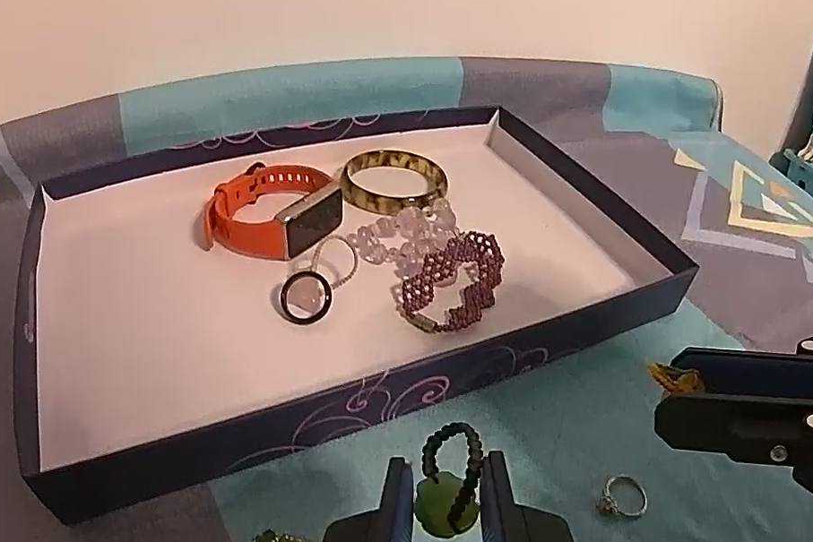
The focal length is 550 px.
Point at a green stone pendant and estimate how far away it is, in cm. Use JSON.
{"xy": [436, 494], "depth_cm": 12.7}
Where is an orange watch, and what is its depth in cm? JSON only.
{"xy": [315, 215], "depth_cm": 25.3}
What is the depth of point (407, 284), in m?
0.244
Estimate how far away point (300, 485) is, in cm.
17.7
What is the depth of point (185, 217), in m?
0.265
